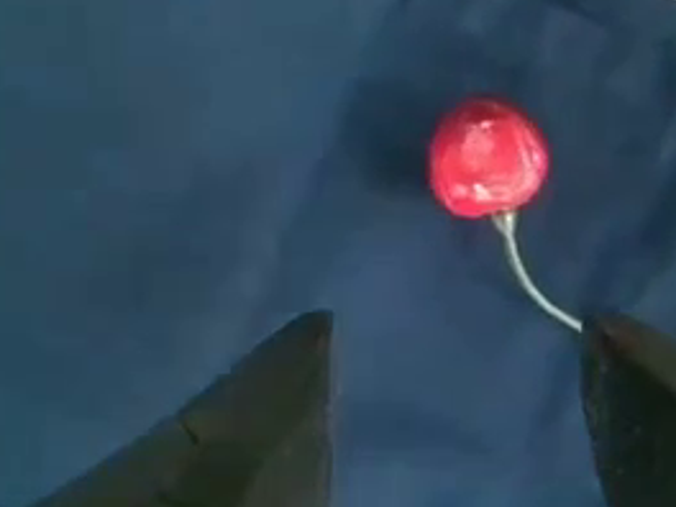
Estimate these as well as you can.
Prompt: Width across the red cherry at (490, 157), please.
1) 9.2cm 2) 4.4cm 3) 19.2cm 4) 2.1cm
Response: 4) 2.1cm

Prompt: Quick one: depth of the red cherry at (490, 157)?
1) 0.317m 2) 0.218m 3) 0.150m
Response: 3) 0.150m

